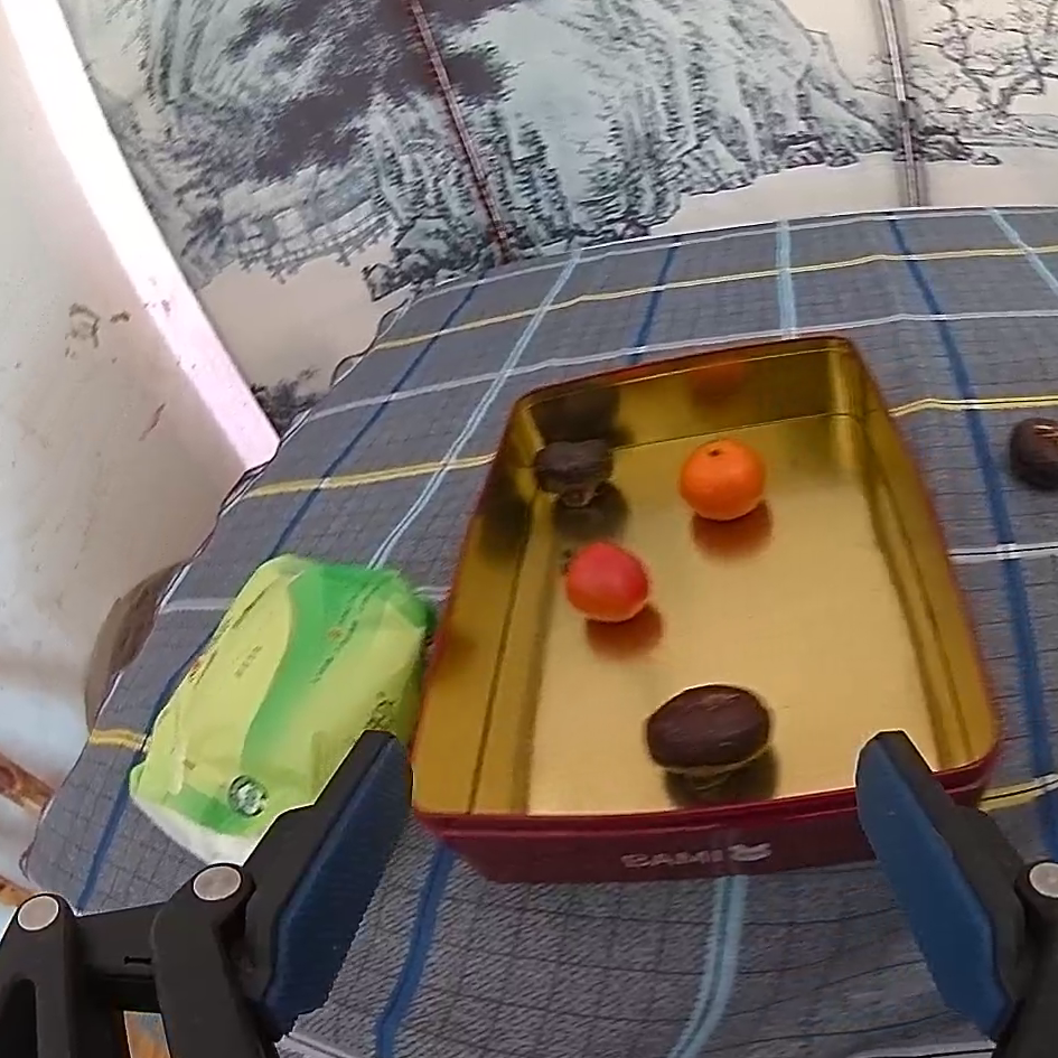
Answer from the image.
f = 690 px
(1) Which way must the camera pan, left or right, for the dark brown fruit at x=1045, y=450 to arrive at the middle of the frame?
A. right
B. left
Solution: A. right
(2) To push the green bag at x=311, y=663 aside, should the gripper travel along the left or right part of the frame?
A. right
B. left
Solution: B. left
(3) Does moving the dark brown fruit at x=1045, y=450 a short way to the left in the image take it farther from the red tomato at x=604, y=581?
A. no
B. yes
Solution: A. no
